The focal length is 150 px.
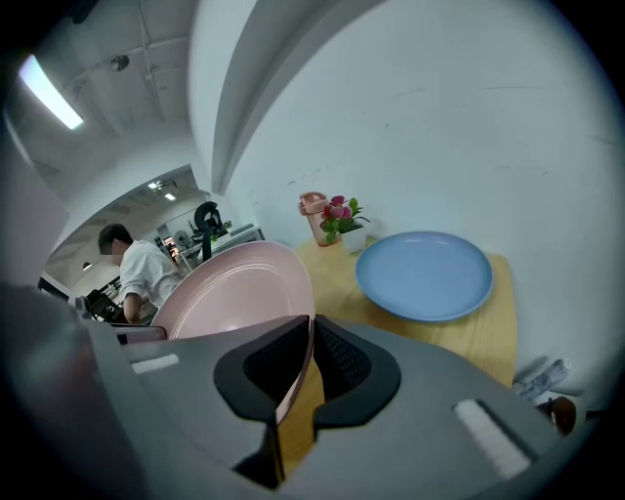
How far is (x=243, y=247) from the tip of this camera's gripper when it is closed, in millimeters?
134

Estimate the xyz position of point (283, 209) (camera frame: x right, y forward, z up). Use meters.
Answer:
(-0.167, 0.793, 0.186)

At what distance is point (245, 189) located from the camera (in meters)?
1.159

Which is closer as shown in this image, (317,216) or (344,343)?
(344,343)

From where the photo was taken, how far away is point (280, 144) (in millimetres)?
546

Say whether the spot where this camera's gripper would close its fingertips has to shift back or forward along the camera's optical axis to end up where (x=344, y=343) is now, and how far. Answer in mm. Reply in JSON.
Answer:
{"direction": "back", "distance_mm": 36}

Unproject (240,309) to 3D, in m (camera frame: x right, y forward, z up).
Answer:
(-0.088, 0.158, -0.080)

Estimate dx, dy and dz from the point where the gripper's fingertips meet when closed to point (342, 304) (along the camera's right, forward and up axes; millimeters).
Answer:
(58, 142, -57)

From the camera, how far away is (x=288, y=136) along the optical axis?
490 millimetres

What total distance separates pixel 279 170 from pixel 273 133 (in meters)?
0.170

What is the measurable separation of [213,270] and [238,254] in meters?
0.048

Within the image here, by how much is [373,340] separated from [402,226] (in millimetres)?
351

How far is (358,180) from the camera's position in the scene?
37.9 cm

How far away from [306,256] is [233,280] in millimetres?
301

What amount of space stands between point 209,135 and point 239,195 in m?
0.676

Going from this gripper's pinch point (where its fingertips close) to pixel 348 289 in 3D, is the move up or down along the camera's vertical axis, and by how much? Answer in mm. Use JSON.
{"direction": "down", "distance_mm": 39}

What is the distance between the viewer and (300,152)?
0.492 m

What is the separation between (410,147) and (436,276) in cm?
26.2

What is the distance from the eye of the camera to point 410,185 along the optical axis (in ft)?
0.928

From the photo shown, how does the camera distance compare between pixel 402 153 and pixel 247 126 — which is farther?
pixel 247 126

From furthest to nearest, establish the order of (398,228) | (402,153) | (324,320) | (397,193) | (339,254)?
(339,254) → (398,228) → (397,193) → (402,153) → (324,320)

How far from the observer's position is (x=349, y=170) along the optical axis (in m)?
0.387

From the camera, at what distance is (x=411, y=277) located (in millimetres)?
237

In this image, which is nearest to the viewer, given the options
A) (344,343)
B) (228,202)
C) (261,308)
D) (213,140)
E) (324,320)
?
(344,343)

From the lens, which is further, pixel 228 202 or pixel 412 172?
pixel 228 202

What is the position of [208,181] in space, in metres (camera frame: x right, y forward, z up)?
(-1.804, 2.095, 1.060)

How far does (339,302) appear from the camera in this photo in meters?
0.256
